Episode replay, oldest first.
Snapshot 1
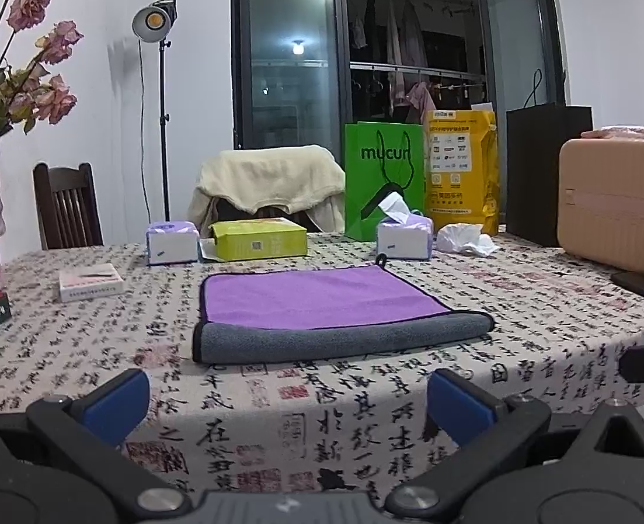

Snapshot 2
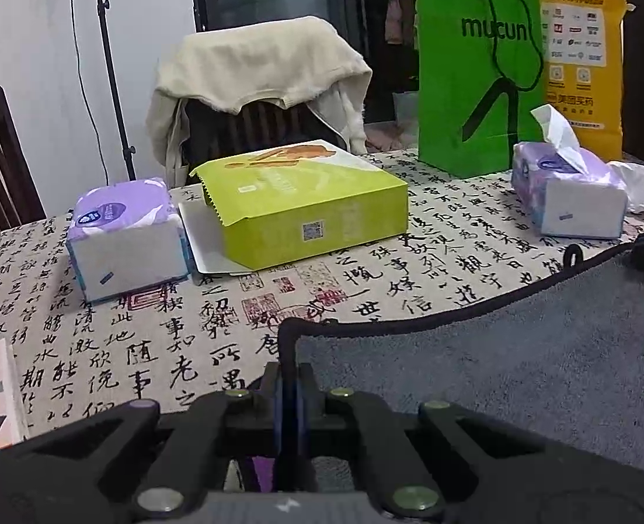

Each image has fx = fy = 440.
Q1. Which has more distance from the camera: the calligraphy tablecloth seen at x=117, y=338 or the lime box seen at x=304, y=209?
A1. the lime box

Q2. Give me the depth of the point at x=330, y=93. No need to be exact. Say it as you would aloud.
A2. one thousand three hundred twenty-one millimetres

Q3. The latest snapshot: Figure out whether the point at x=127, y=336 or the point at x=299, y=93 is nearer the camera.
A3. the point at x=127, y=336

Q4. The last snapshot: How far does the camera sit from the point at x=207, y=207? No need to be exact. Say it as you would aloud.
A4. five hundred twenty millimetres

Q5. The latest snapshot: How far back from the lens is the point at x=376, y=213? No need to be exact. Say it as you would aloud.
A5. four hundred millimetres

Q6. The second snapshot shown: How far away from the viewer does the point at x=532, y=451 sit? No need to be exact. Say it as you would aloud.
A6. seventy millimetres

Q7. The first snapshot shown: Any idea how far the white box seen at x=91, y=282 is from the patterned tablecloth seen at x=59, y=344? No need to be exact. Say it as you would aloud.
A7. one hundred eighty-six millimetres

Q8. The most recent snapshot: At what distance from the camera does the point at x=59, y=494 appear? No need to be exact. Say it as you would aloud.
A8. fifty-one millimetres

